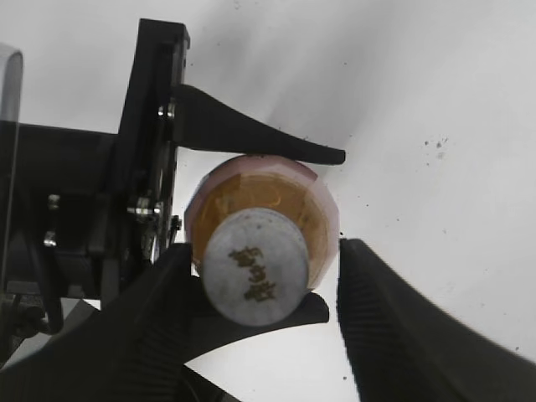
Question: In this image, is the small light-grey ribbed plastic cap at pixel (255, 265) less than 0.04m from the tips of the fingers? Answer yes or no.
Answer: yes

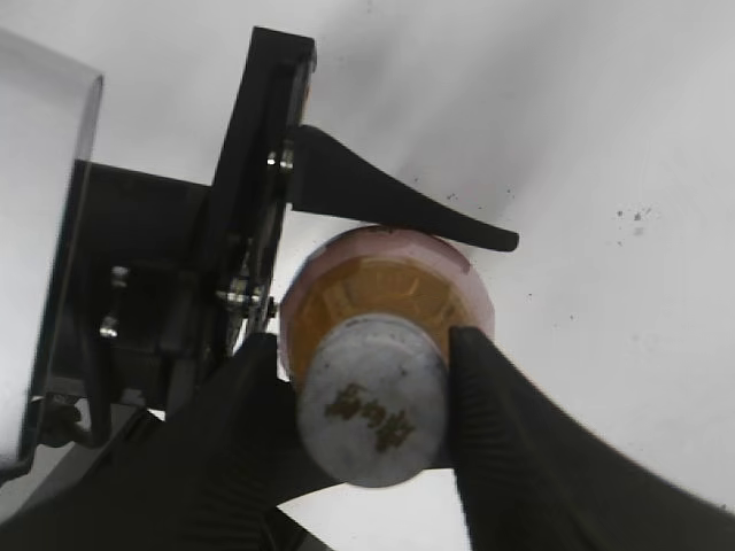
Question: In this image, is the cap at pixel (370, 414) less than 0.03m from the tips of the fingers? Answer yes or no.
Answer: yes

